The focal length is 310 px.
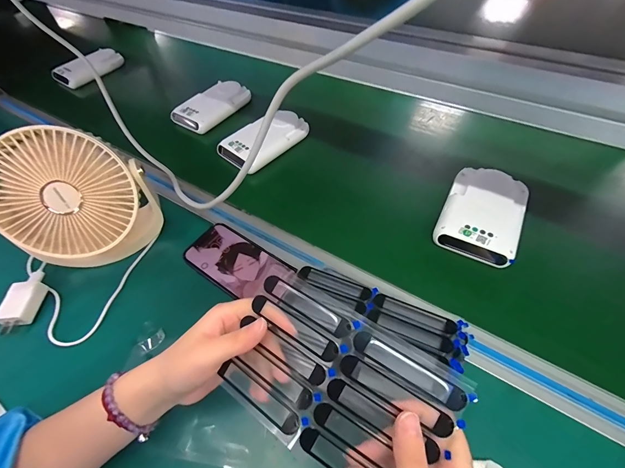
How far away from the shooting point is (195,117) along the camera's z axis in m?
0.575

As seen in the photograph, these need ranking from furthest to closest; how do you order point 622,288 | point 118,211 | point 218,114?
point 622,288, point 218,114, point 118,211

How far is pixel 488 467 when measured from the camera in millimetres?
266

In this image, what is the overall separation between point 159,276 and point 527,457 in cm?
52.4

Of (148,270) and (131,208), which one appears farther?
(148,270)

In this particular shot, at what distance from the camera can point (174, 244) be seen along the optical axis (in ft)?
1.473

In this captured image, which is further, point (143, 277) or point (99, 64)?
point (99, 64)

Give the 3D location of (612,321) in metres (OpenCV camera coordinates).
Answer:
(0.760, 0.225, 0.809)

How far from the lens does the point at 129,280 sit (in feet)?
1.294

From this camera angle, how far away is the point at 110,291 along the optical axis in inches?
14.70

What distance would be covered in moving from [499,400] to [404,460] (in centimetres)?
30.8

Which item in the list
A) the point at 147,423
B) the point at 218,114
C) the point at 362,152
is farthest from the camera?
the point at 362,152

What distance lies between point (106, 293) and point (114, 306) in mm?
20

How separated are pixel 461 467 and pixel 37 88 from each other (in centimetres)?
112.8

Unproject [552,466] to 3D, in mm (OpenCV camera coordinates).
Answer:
(267, 260, 350)

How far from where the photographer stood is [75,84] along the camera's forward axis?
2.327ft

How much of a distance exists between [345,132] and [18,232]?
579mm

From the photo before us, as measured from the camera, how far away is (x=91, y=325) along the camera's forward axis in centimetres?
34.6

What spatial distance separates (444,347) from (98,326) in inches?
14.92

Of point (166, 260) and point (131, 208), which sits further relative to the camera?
point (166, 260)

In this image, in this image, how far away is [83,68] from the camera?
0.703m

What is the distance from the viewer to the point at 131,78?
0.847 meters

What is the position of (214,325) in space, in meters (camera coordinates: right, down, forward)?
(-0.081, 0.075, 0.247)
